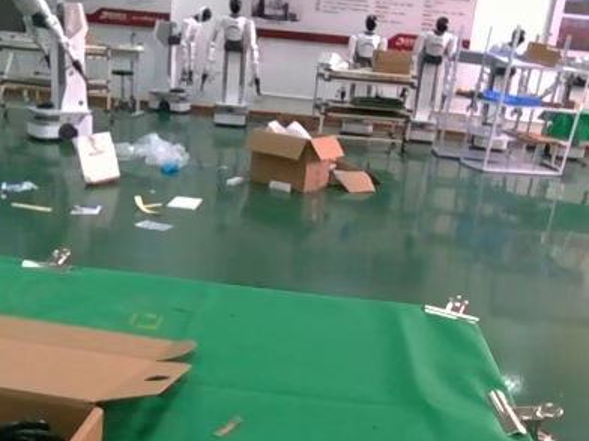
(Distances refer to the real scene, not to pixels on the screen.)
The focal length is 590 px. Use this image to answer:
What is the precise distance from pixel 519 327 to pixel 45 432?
2596 millimetres

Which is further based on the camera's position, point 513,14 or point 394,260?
point 513,14

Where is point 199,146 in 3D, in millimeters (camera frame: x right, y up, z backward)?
(-937, 722, -5816)

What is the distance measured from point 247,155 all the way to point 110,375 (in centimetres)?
518.7

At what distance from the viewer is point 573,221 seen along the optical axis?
444.3 centimetres

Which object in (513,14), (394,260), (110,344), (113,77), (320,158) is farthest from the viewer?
(113,77)

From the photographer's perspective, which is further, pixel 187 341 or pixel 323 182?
pixel 323 182

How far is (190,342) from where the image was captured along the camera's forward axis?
0.684 metres

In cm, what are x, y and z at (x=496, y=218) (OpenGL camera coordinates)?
(147.8, 1.2, -435.5)

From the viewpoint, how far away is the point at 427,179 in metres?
5.294

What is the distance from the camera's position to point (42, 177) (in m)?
4.287

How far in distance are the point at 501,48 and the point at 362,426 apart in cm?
628.8

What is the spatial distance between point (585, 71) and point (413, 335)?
6.160 meters

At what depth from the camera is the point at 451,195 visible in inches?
190.95

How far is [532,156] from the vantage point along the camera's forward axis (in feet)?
20.694

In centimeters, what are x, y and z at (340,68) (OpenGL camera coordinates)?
(49.9, 166.1, -658.0)

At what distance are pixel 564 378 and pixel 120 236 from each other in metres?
2.351

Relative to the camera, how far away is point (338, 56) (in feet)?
22.074

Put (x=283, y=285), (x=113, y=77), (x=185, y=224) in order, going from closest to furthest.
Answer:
(x=283, y=285), (x=185, y=224), (x=113, y=77)

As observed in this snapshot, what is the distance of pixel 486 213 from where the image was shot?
4.453 metres

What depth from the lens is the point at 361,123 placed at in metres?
6.662

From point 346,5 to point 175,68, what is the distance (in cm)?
205.0

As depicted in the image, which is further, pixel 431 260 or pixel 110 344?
pixel 431 260
